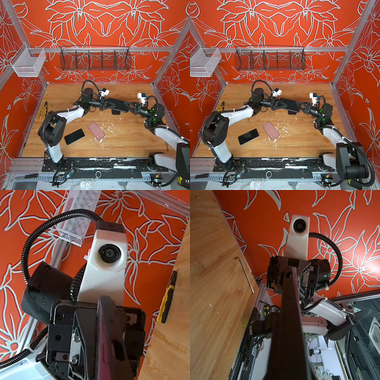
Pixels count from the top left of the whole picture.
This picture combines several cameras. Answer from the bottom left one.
> how far is the spot at column 185, row 344 from the spot at column 93, row 211 in real life
Report lengths in centimeters.
49.3cm
> How far are the spot at column 165, row 344 and the spot at column 137, row 288 from each other? Report lengths in centimeters.
25.6cm
> More than 55cm between the camera and the spot at column 137, row 288?
yep
> What's the camera's distance to the spot at column 162, row 316? Report lengths in centimeters.
73.8cm
